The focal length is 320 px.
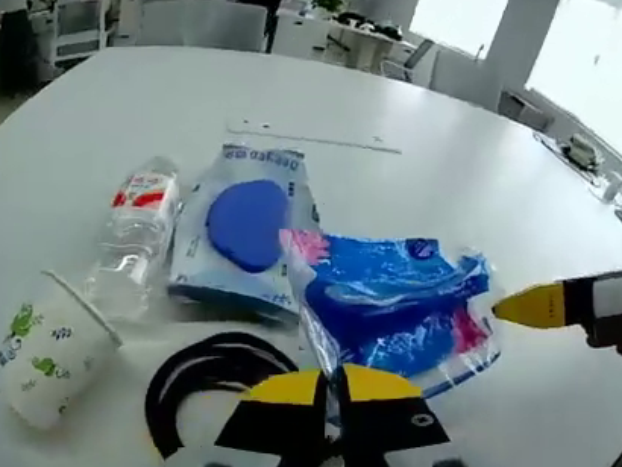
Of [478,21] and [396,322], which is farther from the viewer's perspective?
[478,21]

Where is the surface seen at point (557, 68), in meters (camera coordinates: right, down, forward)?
(1.990, -1.345, 1.774)

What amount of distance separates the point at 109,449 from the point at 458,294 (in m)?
0.233

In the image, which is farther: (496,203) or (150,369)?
(496,203)

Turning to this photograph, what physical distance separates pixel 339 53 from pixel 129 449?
5.195 m

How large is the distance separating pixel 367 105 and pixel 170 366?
26.45 inches

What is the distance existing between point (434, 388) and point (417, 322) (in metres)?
0.037

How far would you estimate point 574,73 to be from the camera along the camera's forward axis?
163.5 cm

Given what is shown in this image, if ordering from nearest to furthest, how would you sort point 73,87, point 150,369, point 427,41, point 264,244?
point 150,369
point 264,244
point 73,87
point 427,41

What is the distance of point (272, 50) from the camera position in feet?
8.832

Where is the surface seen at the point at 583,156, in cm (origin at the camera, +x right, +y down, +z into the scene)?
(127.2, -35.6, 106.9)

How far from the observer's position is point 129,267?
190 mm

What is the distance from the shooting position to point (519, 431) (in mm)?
192

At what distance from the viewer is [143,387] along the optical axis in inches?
6.82

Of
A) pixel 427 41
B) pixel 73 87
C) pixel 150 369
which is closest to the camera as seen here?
pixel 150 369

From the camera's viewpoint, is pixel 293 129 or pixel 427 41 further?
pixel 427 41

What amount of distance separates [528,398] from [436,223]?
0.245 metres

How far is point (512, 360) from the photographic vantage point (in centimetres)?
25.0

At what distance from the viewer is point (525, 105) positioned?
1.731 m

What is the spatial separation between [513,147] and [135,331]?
102.5 cm

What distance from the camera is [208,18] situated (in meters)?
0.866

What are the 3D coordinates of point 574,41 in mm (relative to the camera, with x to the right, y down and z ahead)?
(2075, -1537, 1546)

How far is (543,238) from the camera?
445 mm
